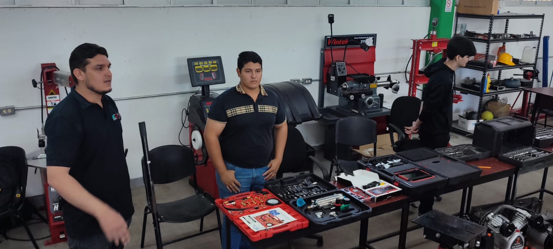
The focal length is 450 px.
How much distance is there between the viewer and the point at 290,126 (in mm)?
3594

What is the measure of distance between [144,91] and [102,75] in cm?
218

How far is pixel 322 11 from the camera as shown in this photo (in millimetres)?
4746

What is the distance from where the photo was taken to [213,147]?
102 inches

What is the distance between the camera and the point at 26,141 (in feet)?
12.0

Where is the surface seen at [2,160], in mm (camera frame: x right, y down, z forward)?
(-1931, 252, 3175)

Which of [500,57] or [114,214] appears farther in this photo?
[500,57]

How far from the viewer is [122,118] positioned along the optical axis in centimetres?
398

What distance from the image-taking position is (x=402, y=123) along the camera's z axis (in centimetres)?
416

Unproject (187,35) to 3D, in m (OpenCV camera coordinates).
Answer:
(-0.81, -0.81, 4.09)

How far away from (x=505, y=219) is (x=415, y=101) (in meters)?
1.78

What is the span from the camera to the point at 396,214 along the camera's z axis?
3712mm

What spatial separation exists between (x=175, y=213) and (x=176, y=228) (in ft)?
1.90

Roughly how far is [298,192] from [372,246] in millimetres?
1104

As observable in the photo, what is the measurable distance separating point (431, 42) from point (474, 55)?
2.18m

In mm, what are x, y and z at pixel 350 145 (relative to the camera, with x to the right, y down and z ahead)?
(616, 176, 3712)

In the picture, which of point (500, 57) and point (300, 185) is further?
point (500, 57)

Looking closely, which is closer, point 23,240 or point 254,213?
point 254,213

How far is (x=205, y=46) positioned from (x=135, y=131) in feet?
3.32

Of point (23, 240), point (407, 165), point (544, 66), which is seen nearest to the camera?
point (407, 165)

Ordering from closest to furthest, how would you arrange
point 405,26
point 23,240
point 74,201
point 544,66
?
point 74,201 → point 23,240 → point 405,26 → point 544,66

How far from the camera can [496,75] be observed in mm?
6533

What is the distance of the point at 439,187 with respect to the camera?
2.56 meters
